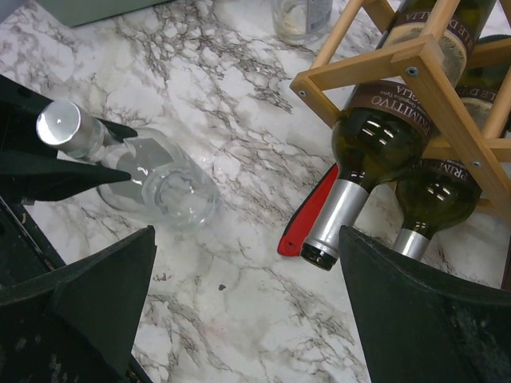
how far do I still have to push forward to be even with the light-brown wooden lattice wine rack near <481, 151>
8.4 centimeters

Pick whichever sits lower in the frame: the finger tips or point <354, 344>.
point <354, 344>

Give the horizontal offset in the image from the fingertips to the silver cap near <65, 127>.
11.9 centimeters to the left

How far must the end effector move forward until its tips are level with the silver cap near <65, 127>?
8.2 centimeters

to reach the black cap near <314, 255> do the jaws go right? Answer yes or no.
yes

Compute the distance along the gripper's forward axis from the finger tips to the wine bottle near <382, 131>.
10.2 centimeters

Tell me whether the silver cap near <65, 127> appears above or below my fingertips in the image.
above

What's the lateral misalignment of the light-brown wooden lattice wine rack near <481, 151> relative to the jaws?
16.7 centimeters to the right

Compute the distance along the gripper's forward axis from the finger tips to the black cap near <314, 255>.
3.4 centimeters

